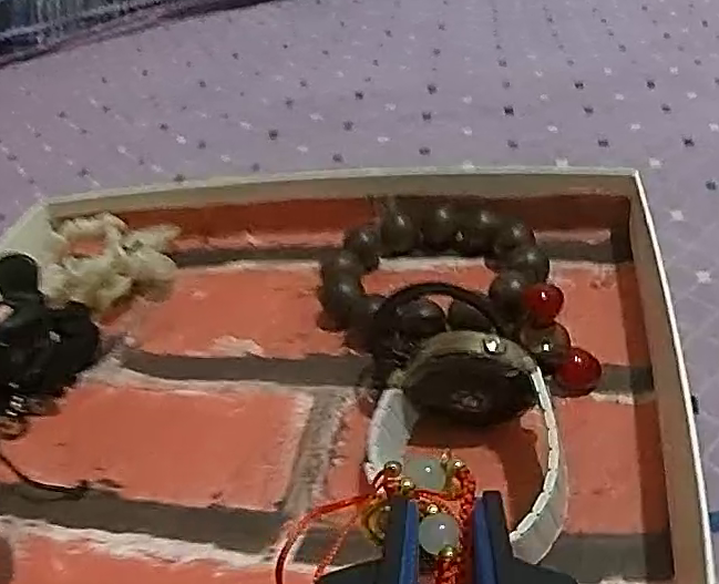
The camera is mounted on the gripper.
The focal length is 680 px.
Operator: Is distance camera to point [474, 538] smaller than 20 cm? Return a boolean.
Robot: true
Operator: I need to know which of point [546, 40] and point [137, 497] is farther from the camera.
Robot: point [546, 40]
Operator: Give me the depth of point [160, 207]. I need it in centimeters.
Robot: 36.5
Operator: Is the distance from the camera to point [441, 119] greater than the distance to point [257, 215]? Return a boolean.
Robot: true
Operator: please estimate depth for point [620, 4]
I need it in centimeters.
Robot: 64.8
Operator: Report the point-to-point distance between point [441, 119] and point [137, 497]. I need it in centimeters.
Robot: 31.2
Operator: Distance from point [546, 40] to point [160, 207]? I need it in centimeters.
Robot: 38.2
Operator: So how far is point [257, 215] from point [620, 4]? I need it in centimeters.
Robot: 51.3
